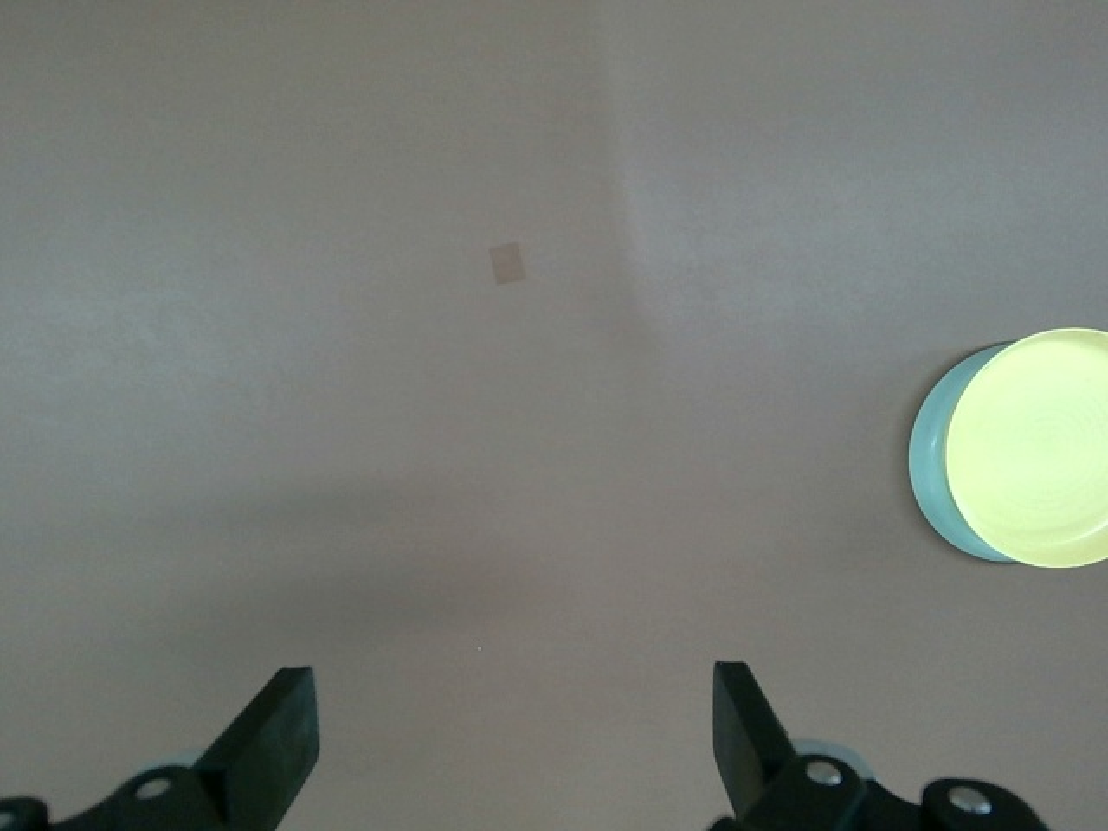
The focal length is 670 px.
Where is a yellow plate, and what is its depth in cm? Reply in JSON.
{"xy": [1029, 423], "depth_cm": 52.8}
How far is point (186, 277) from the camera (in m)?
0.537
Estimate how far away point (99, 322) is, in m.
0.541
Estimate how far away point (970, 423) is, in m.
0.526
